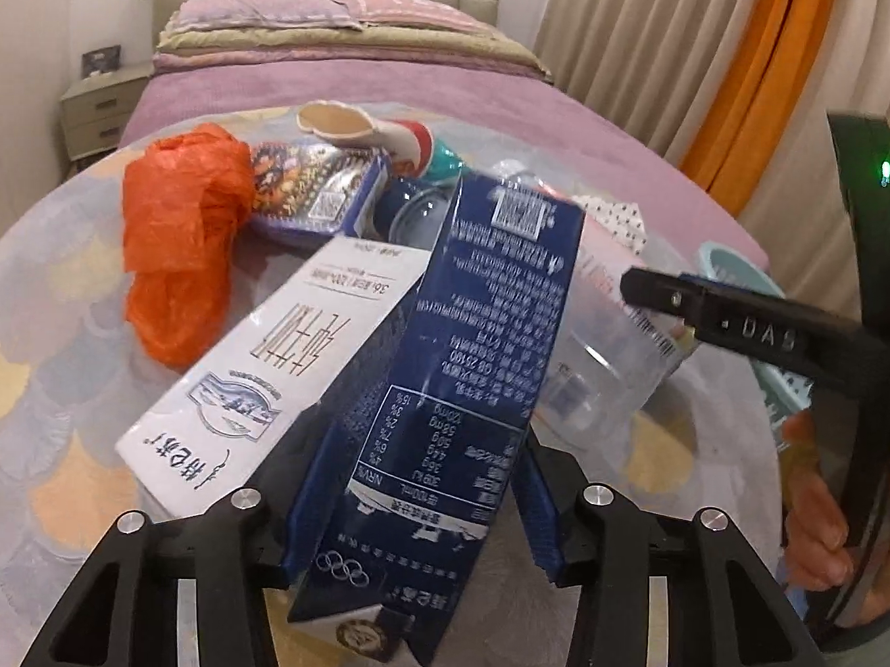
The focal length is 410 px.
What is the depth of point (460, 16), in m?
1.46
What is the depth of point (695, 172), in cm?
158.3
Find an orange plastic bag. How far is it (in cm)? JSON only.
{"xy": [188, 194], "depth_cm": 14.3}
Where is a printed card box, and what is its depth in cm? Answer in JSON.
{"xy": [389, 570], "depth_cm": 8.6}
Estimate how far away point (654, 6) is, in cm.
137.8
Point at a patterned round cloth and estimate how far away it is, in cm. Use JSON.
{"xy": [82, 390], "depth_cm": 12.9}
